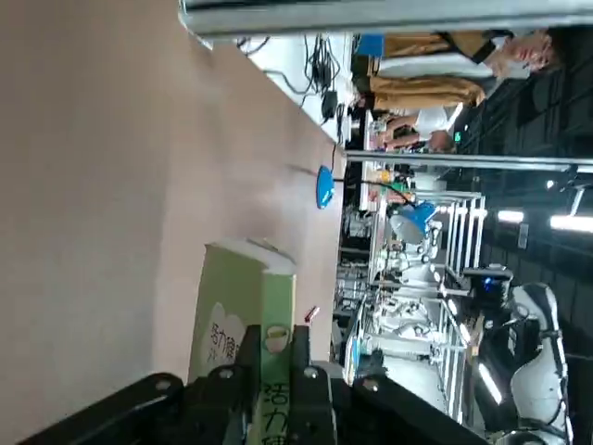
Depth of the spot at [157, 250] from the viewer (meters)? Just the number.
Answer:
0.386
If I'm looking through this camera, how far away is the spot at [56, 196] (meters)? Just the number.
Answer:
0.268
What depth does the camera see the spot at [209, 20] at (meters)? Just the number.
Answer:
0.390
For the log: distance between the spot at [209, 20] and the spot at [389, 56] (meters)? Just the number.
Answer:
1.566
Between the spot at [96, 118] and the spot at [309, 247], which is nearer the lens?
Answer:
spot at [96, 118]
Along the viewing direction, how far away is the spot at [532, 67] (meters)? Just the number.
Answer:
1.560
